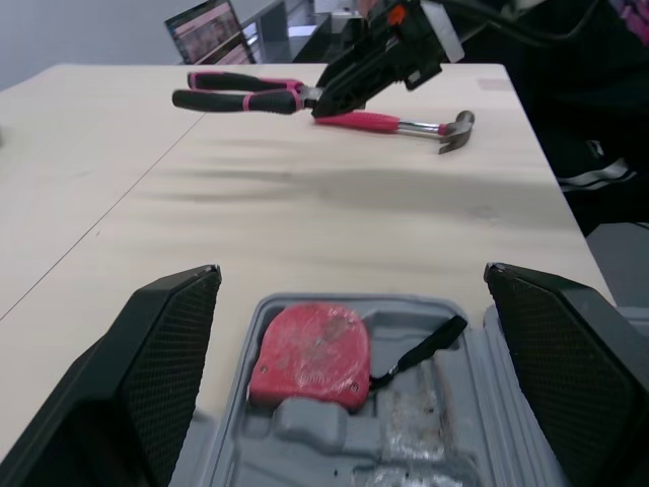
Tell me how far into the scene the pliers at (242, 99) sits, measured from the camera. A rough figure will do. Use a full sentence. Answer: In camera coordinates, the pliers at (242, 99) has a depth of 31 cm.
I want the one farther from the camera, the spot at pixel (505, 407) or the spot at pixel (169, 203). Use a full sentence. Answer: Depth comparison of the spot at pixel (505, 407) and the spot at pixel (169, 203): the farther is the spot at pixel (169, 203).
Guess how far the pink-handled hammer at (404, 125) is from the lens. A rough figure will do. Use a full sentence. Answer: The pink-handled hammer at (404, 125) is at a depth of 43 cm.
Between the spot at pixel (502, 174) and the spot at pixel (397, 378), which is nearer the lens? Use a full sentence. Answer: Of the spot at pixel (397, 378) and the spot at pixel (502, 174), the one in front from the camera's view is the spot at pixel (397, 378).
